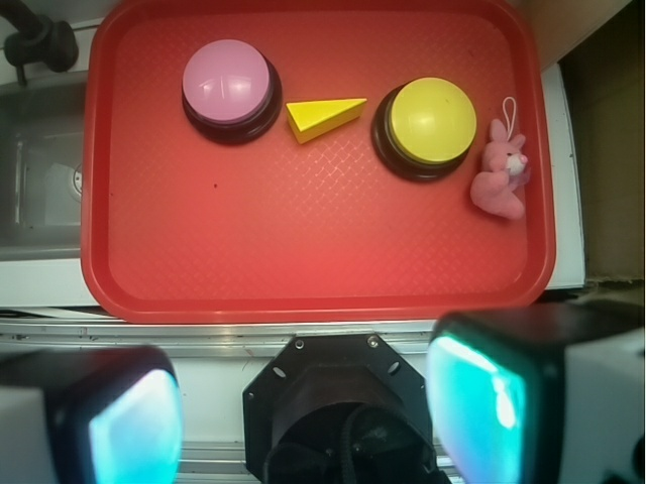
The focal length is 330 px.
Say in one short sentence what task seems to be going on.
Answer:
A robot gripper seems to be positioned to press buttons or pick up small objects on a tray.
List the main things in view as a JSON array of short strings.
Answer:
["red tray", "pink button", "yellow button", "yellow triangular block", "pink plush animal", "grey sink", "dark faucet", "gripper fingers"]
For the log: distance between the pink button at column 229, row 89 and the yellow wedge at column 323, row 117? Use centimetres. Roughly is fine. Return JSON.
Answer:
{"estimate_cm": 8}
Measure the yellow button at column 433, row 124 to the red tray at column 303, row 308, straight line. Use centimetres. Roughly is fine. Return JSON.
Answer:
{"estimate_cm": 18}
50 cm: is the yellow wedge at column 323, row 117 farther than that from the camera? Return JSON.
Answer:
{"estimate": false}
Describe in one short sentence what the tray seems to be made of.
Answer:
The tray seems to be made of textured plastic.
